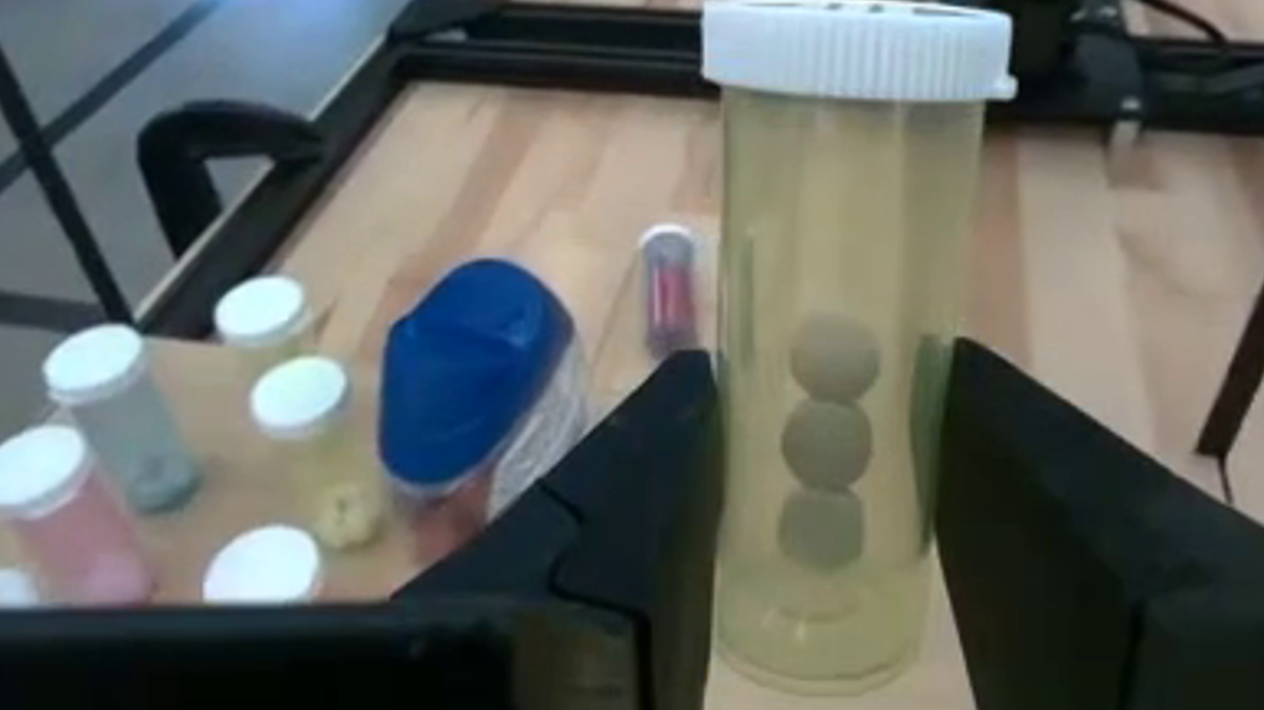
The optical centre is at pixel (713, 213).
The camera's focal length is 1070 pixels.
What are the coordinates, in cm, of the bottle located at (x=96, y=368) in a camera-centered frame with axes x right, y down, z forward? -18.1, 4.5, 30.9
